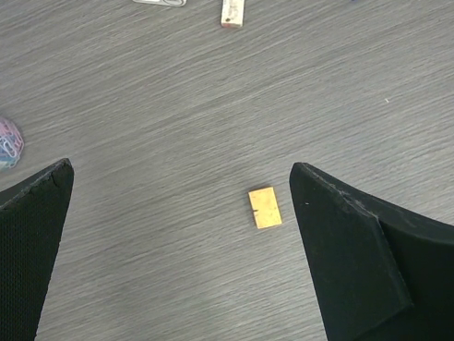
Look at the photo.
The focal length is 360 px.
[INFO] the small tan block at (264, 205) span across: 2.1 cm
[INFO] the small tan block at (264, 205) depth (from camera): 31.1 cm
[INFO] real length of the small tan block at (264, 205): 3.2 cm
